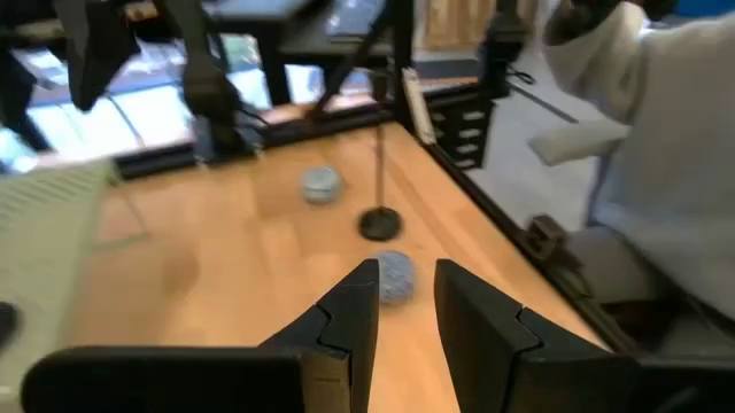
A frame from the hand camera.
Find the depth of the point at column 704, row 289.
A: 2489 millimetres
B: 4922 millimetres
C: 1259 millimetres
D: 637 millimetres
D: 637 millimetres
Depth check: which is nearer the camera, the point at column 53, row 256 or the point at column 53, row 61?
A: the point at column 53, row 256
B: the point at column 53, row 61
B: the point at column 53, row 61
Could you estimate how far the point at column 258, row 215 is from the camera?
A: 196 millimetres
B: 343 millimetres
C: 112 millimetres
D: 599 millimetres
D: 599 millimetres
Which object, the point at column 379, row 334 or the point at column 497, row 34, has more distance to the camera?
A: the point at column 379, row 334
B: the point at column 497, row 34
B: the point at column 497, row 34
